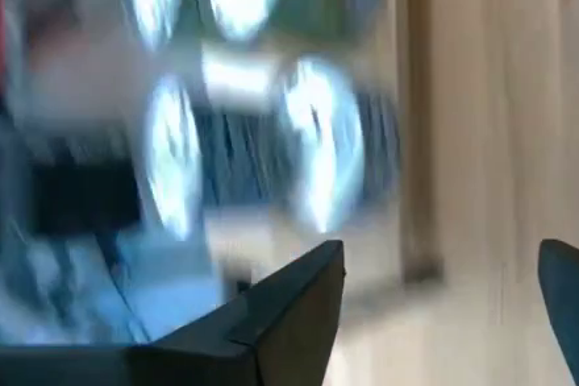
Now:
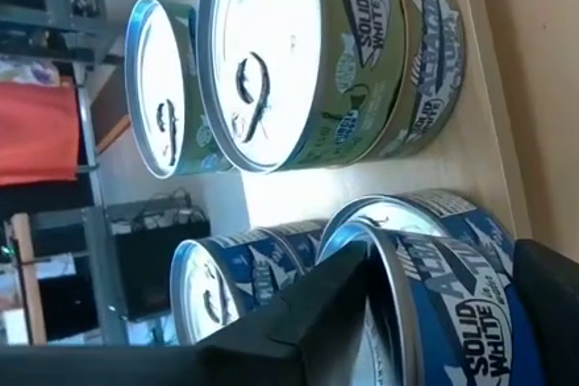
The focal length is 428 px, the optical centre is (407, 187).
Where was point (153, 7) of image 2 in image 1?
out of view
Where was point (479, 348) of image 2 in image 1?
moved
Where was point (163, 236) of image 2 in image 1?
[91, 171]
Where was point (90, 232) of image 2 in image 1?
[6, 153]
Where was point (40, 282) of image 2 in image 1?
out of view
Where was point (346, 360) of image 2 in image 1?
on the gripper
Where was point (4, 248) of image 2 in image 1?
out of view
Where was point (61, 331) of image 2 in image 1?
out of view
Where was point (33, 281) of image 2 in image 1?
out of view
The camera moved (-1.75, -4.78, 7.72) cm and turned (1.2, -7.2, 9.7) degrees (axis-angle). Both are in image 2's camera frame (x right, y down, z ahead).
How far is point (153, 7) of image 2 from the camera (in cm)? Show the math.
In image 1: out of view, so can't triangulate
Depth by eye ≈ 18.8 cm
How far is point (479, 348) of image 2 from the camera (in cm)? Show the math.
In image 1: it moved, so can't triangulate
Depth by eye ≈ 8.4 cm
